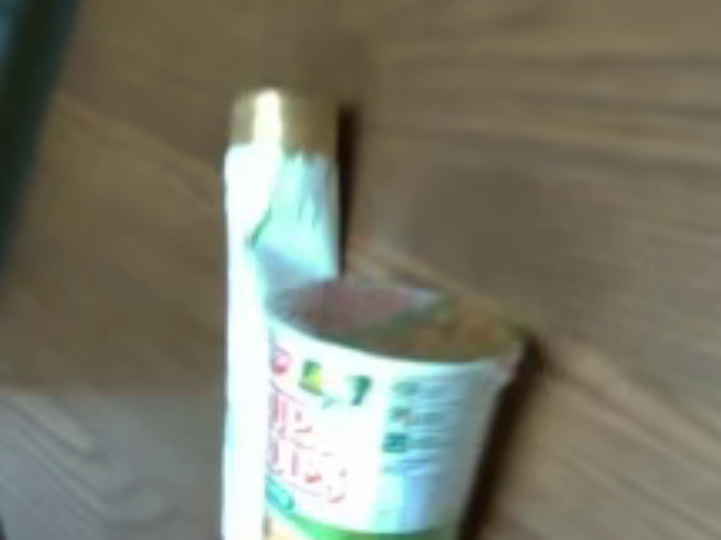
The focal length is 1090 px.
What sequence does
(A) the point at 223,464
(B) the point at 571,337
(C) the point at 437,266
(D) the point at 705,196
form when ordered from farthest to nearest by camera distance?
(A) the point at 223,464 > (C) the point at 437,266 > (B) the point at 571,337 > (D) the point at 705,196

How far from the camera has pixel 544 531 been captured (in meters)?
0.422

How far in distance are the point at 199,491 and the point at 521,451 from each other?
0.626 ft

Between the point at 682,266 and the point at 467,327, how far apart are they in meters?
0.086

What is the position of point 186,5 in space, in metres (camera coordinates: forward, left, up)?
(0.595, 0.092, 0.144)

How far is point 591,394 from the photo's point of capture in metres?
0.410

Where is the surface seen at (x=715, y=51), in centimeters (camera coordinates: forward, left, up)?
(38.1, -13.0, 7.9)

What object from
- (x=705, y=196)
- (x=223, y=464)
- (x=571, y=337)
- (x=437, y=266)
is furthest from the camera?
(x=223, y=464)

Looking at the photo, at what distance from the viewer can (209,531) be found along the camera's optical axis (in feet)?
1.807

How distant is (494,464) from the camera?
440 mm

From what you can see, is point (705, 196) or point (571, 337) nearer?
point (705, 196)

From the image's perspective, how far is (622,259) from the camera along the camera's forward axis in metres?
0.404

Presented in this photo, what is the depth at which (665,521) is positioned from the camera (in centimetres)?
38.7

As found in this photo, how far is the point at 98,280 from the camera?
62.8 centimetres

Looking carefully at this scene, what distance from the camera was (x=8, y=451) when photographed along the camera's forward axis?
0.672m

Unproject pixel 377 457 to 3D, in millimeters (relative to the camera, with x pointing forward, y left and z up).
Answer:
(384, -8, -63)

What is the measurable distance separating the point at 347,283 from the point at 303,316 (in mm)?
62

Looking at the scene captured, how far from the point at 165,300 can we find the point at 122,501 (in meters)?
0.105

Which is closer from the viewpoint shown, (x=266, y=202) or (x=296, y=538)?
(x=296, y=538)

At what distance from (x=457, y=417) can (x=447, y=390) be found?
0.014 meters

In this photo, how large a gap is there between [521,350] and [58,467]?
328 mm

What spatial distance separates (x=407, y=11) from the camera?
0.486m

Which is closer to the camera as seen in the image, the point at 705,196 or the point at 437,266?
the point at 705,196
